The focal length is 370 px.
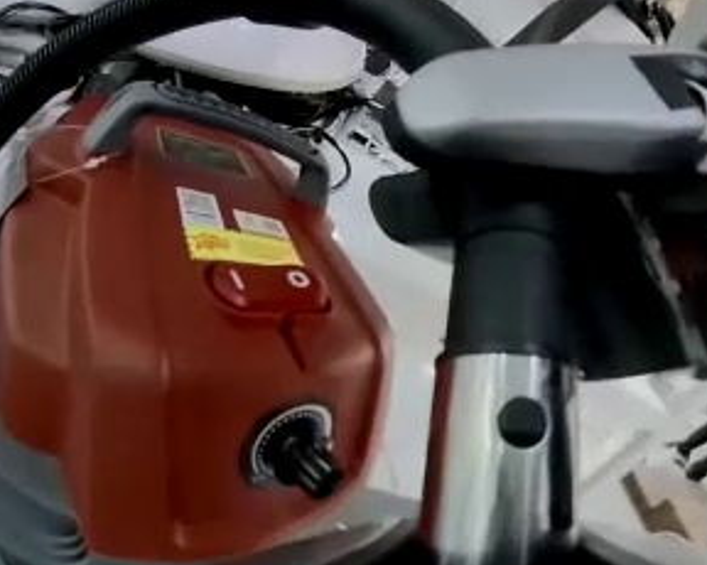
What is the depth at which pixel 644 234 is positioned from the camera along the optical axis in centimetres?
10.9

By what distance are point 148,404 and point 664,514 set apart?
2161 mm

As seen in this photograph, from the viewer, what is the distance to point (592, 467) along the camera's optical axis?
2.174 ft

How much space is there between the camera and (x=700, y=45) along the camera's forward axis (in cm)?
7.6

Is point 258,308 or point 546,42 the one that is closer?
point 258,308

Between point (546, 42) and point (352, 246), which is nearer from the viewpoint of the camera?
point (546, 42)

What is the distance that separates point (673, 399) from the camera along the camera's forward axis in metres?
0.520

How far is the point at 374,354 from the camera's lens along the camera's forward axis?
0.189m

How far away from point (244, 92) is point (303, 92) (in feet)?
0.228

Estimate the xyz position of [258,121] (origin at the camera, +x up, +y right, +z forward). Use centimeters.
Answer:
(8.9, -5.5, 21.0)

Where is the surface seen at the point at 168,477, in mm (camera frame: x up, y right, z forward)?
(-66, -70, 124)

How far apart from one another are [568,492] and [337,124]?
0.615 meters

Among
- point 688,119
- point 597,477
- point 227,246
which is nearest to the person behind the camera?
point 688,119

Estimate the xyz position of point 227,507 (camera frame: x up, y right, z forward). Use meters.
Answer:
(-0.088, -0.057, 0.139)

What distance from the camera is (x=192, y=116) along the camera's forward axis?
18.4 centimetres

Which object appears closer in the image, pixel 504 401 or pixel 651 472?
pixel 504 401

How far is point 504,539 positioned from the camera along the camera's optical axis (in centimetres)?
6.3

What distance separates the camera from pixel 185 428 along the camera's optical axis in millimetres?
125

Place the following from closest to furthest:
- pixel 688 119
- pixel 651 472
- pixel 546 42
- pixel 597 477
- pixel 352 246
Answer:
pixel 688 119 < pixel 546 42 < pixel 352 246 < pixel 597 477 < pixel 651 472

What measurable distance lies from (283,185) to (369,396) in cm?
15.7

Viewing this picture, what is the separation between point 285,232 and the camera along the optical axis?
222mm

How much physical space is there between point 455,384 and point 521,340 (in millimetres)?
19

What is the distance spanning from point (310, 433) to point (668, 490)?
2.427m
